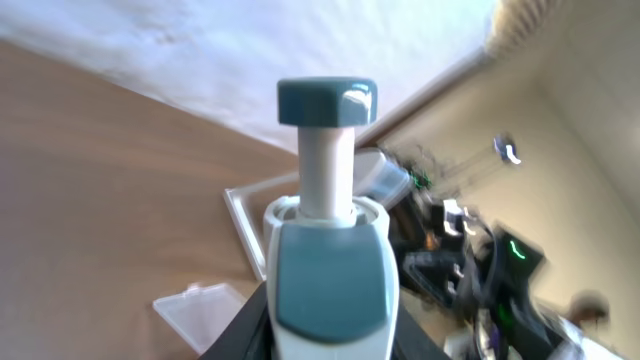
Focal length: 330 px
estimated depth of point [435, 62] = 98 centimeters.
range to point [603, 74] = 288 centimeters.
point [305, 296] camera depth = 6 centimeters.
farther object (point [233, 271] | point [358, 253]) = Point [233, 271].
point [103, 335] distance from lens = 30 centimeters.
